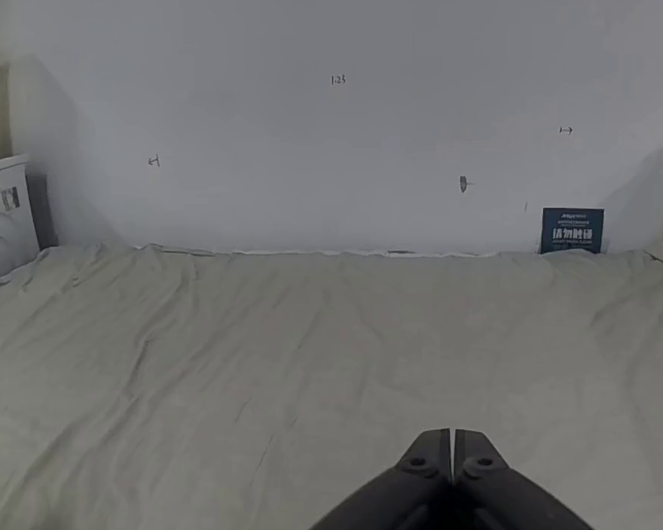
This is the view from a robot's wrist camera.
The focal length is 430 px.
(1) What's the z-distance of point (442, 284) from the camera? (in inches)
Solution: 35.3
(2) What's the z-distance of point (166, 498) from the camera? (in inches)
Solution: 16.9
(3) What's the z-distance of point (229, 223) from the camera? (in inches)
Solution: 52.2
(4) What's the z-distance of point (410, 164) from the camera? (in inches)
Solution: 43.6
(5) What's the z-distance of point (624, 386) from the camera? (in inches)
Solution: 18.6
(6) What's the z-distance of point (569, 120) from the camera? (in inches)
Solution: 37.2
